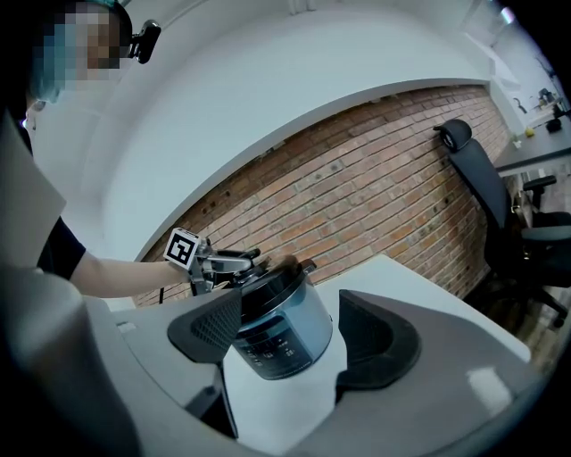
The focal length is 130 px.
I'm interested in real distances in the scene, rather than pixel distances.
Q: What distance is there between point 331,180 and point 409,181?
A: around 39.0 cm
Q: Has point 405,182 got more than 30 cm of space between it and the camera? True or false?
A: true
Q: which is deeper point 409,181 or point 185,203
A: point 185,203
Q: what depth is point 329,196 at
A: around 58.5 cm
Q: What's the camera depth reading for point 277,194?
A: around 63.6 cm
